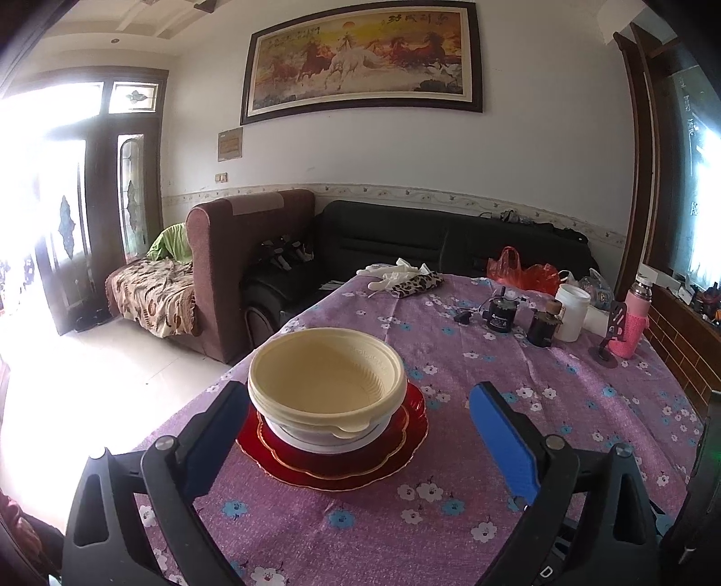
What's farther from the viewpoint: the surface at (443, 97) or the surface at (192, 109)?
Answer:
the surface at (192, 109)
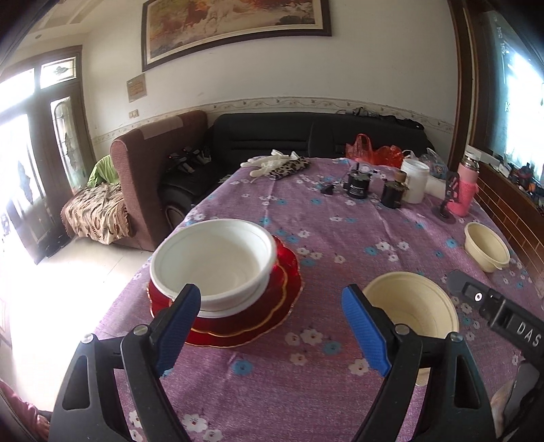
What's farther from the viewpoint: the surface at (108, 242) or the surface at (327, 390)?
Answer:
the surface at (108, 242)
